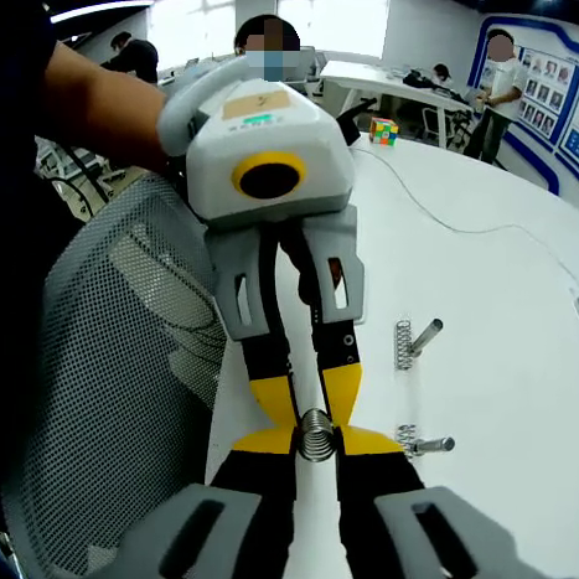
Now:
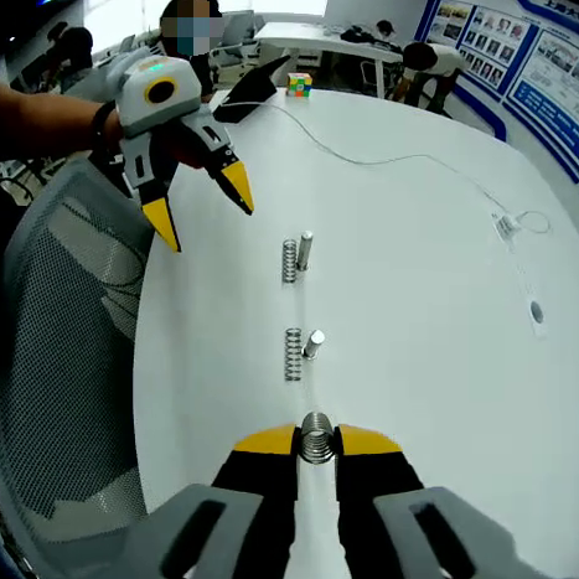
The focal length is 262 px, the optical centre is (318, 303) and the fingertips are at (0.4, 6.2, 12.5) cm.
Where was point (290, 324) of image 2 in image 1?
[404, 419]
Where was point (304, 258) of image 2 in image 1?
[422, 345]
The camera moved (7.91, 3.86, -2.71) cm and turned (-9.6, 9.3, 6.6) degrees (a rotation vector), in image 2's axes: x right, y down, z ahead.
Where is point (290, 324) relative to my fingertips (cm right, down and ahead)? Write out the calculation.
Same point in image 1: (404, 419)
Lens distortion: too large to triangulate
Depth ~ 27.0 cm
Right of the camera = (x - centre x) * depth / focal length = (290 - 318) * 27.0 / 262 = -2.9 cm
Down from the camera = (y - centre y) * depth / focal length = (324 - 303) * 27.0 / 262 = 2.2 cm
Offset = (right, down, depth) - fingertips = (-2.9, 2.2, 27.0) - (0.4, 6.2, 12.5) = (-3.3, -4.0, 14.5) cm
Would the fingertips close on that exact spot? no
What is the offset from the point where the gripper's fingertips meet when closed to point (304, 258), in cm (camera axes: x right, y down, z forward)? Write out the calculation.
Same point in image 1: (422, 345)
Lens distortion: too large to triangulate
Depth ~ 27.8 cm
Right of the camera = (x - centre x) * depth / focal length = (304 - 318) * 27.8 / 262 = -1.5 cm
Down from the camera = (y - centre y) * depth / focal length = (258 - 303) * 27.8 / 262 = -4.8 cm
Offset = (right, down, depth) - fingertips = (-1.5, -4.8, 27.8) - (0.4, 6.2, 12.5) = (-1.9, -11.0, 15.3) cm
Would the fingertips close on that exact spot? no
